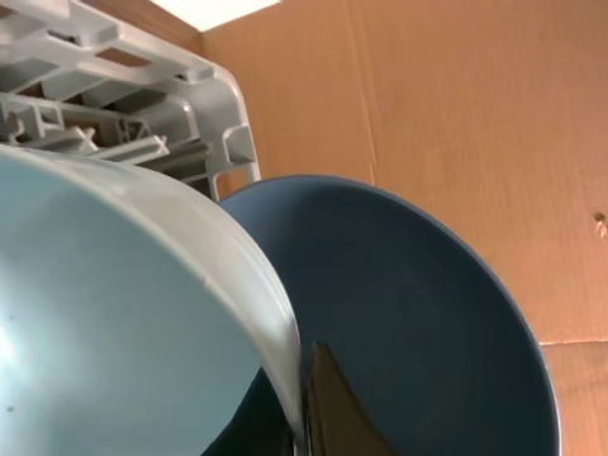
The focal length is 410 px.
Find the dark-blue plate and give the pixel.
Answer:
(421, 331)

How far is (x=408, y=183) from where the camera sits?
0.43 m

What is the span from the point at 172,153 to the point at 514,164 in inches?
12.31

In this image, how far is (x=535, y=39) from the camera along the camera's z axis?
376 millimetres

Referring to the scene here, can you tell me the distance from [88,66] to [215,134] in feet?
0.39

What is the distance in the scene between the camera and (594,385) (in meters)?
0.40

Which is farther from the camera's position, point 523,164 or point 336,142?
point 336,142

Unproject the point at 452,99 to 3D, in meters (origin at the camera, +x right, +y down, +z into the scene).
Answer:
(0.144, -0.125, 0.403)

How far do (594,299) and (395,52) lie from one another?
11.93 inches

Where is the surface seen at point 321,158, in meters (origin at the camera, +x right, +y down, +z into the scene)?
(0.019, -0.076, 0.454)

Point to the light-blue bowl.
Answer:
(55,304)

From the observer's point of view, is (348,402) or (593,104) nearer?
(348,402)

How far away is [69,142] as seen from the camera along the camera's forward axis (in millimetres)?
217

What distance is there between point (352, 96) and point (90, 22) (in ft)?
0.96

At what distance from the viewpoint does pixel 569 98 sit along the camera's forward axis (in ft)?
1.23

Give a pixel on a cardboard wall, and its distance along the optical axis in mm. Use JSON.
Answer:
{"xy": [522, 114], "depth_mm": 386}

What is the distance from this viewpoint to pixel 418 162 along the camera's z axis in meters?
0.42

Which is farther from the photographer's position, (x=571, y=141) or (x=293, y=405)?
(x=571, y=141)

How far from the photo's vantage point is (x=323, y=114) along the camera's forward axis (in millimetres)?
446

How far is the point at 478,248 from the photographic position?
41.5 cm
